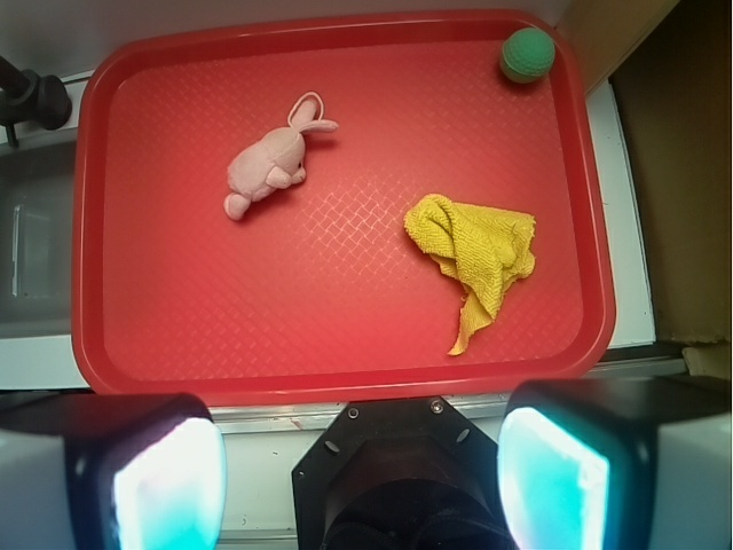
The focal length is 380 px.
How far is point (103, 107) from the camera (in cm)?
32.9
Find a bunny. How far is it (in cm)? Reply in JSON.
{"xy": [269, 166], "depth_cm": 29.5}
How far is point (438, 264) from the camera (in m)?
0.311
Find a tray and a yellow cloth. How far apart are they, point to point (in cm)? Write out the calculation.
Tray: at (286, 309), depth ≈ 31.1 cm
Yellow cloth: at (475, 259), depth ≈ 28.4 cm
Offset in the image plane ≈ 15.2 cm
Depth offset = 31.1 − 28.4 = 2.7 cm
Straight-line distance = √(offset in the image plane² + depth offset²) = √(15.2² + 2.7²) = 15.4 cm
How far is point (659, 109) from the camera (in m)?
0.277
